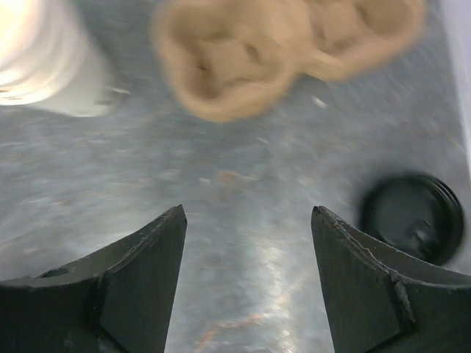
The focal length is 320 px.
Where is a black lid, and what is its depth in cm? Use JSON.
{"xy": [411, 218], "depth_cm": 30.4}
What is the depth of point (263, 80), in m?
0.254
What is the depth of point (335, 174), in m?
0.328
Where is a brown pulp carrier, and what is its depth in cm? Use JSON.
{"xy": [271, 51], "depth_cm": 26.6}
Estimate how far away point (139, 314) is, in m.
0.089
